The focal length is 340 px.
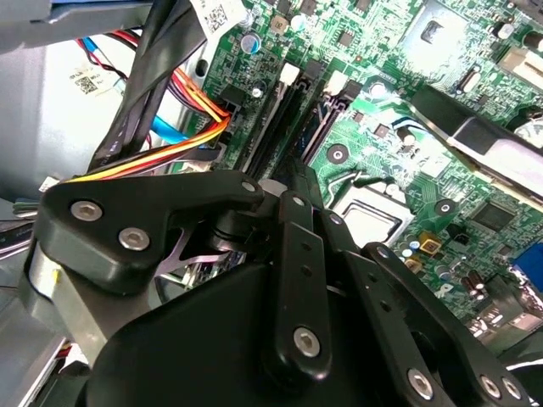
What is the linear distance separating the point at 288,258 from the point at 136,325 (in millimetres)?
39

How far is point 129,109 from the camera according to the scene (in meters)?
0.115

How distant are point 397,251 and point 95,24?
0.198 m

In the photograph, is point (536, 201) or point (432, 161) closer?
point (536, 201)

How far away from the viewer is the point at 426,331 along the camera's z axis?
9.8 cm

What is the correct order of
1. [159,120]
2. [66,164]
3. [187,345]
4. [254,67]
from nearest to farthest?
[187,345] < [159,120] < [254,67] < [66,164]

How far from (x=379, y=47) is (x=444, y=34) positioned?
0.029 meters

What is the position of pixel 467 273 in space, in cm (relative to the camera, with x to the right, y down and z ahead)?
(13.4, 4.9, 22.7)

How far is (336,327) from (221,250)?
0.050 meters

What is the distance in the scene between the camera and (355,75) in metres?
0.163

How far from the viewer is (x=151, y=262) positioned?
0.070 meters

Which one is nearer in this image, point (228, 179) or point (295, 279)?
point (295, 279)

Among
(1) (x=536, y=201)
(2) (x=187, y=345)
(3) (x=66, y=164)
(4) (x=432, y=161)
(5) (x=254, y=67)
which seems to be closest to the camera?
(2) (x=187, y=345)

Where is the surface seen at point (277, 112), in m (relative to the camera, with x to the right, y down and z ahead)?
(0.004, -0.045, 0.169)

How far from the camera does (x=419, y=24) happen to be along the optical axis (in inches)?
5.91

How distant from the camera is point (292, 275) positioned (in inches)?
3.14

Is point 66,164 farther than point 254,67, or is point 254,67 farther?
point 66,164

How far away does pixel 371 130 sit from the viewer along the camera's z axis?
0.177 meters

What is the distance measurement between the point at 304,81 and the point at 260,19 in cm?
3.5

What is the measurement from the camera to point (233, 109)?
154 millimetres

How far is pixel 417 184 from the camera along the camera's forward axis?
0.193 m

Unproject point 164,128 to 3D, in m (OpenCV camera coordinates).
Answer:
(-0.045, -0.031, 0.143)
